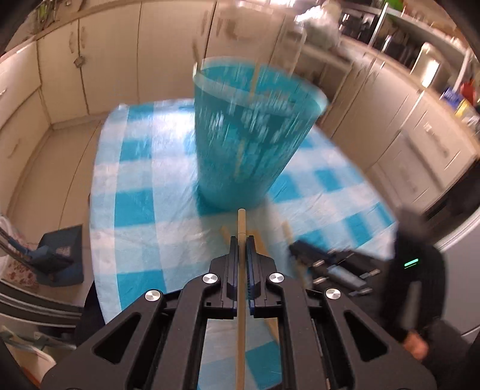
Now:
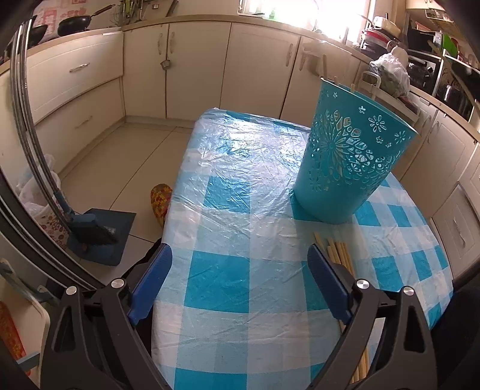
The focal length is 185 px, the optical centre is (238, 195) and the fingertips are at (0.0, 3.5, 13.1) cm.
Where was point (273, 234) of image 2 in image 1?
[179, 239]
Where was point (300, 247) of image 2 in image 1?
[207, 245]
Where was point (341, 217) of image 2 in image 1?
[251, 202]
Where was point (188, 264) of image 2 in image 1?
[115, 288]
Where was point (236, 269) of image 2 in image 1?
[153, 282]
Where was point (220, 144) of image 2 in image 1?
[123, 151]
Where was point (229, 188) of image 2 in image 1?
[134, 201]
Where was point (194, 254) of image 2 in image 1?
[118, 277]
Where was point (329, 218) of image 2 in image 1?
[238, 205]
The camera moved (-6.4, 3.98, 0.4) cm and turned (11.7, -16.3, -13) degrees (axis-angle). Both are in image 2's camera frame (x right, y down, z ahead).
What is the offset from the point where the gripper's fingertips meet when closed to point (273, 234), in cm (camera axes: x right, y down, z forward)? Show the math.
Match in image 1: (179, 239)
Lens distortion: too large to triangulate
Estimated depth ≈ 19.9 cm
Right of the camera ≈ 3.8 cm
Down from the camera ≈ 4.4 cm
From the fingertips = (right, down, depth) - fingertips = (3.8, 4.4, 19.9) - (0.0, 3.5, 13.1) = (3.8, 0.9, 6.8) cm
Between the fingers? no
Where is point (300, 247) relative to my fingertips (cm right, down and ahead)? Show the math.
Match in image 1: (207, 245)
Lens distortion: too large to triangulate
Estimated depth ≈ 19.2 cm
Right of the camera ≈ 6.8 cm
Down from the camera ≈ 5.8 cm
From the fingertips = (right, down, depth) - fingertips = (6.8, 5.8, 19.2) - (0.0, 3.5, 13.1) = (6.8, 2.3, 6.1) cm
Between the fingers? no
